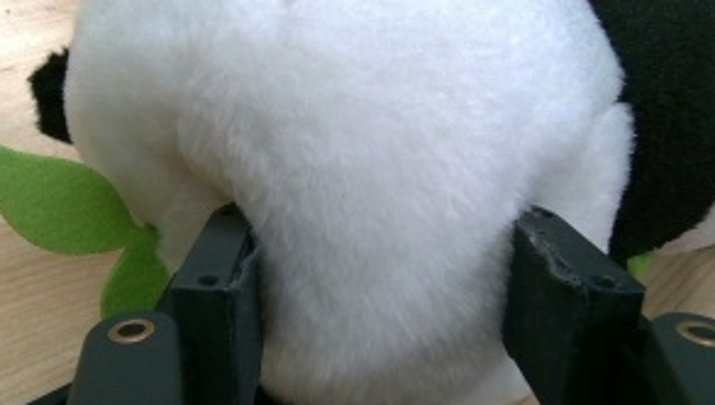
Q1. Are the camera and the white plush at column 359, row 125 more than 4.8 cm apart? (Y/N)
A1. Y

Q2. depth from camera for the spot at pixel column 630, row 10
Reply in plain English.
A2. The spot at pixel column 630, row 10 is at a depth of 11.4 cm.

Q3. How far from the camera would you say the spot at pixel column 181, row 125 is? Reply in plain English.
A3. From the look of it, the spot at pixel column 181, row 125 is 9.1 cm from the camera.

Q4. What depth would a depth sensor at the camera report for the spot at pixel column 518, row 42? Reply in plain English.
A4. The depth at the spot at pixel column 518, row 42 is 10.1 cm.

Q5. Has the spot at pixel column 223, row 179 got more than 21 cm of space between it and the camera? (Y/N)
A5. N

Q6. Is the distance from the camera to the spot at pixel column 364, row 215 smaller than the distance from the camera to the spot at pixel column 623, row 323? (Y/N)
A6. N

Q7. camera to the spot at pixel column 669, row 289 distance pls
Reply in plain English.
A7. Looking through the camera, the spot at pixel column 669, row 289 is about 21.5 cm away.

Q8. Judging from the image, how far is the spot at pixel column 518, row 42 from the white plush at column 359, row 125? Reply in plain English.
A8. In the real scene, the spot at pixel column 518, row 42 and the white plush at column 359, row 125 are separated by 3.5 cm, point to point.

